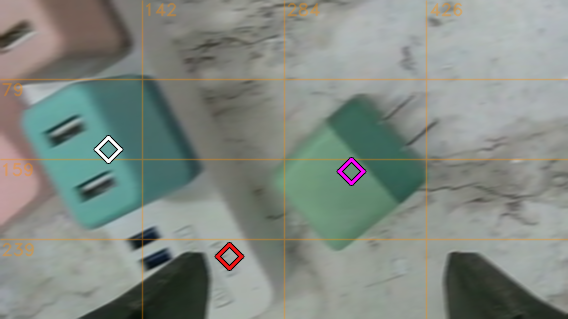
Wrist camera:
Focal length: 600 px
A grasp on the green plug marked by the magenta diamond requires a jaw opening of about 5 cm.
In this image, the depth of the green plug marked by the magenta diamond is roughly 22 cm.
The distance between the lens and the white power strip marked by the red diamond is 23 cm.
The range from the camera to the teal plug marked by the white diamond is 17 cm.
